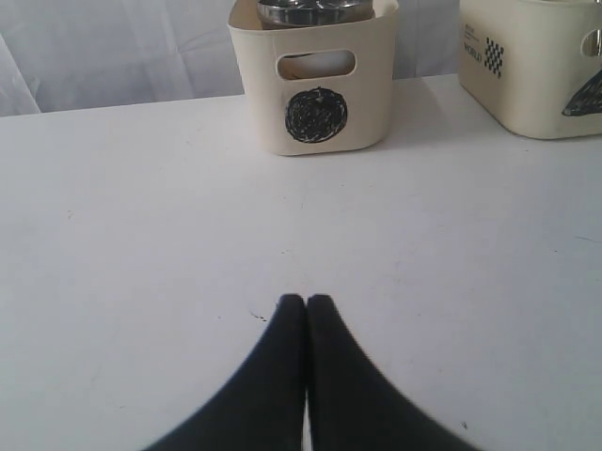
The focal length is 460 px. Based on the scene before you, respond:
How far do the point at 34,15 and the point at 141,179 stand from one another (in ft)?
1.30

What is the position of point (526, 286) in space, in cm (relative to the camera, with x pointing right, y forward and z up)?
(16.3, 33.6, -5.9)

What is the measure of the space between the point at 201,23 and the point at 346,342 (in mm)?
716

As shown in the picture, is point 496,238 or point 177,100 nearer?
point 496,238

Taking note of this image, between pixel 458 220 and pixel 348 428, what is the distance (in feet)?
1.21

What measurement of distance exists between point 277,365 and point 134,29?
0.75 metres

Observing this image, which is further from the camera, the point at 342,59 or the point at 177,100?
the point at 177,100

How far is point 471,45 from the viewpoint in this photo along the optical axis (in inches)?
22.73

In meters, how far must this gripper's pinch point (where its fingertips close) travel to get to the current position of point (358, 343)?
0.20

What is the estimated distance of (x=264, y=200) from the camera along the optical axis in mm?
461

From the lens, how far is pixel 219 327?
328mm

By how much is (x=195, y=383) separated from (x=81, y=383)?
75mm

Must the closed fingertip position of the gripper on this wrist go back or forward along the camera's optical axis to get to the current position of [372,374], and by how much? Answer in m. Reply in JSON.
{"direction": "back", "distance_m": 0.039}

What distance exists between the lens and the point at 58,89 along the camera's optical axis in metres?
0.78

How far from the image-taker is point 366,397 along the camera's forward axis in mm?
73

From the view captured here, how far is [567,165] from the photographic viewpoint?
0.46m

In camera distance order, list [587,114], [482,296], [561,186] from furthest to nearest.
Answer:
[587,114] → [561,186] → [482,296]

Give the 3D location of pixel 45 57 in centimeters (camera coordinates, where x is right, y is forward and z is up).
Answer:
(-40.7, 74.9, 23.6)

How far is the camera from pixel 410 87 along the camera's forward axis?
2.213 feet

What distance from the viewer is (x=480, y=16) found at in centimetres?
53.6

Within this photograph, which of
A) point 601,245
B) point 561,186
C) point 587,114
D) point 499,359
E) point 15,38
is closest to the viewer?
point 499,359

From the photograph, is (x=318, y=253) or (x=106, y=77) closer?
(x=318, y=253)

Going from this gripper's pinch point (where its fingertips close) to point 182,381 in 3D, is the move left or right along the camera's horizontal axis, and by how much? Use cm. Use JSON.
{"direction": "left", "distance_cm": 7.6}

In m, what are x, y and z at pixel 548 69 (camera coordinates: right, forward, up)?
(0.240, 0.450, 0.131)

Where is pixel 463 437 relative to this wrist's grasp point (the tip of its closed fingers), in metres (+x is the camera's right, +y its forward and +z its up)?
(0.085, 0.129, -0.092)

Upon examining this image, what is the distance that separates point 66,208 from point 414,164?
0.37 metres

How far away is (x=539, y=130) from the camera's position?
0.50 meters
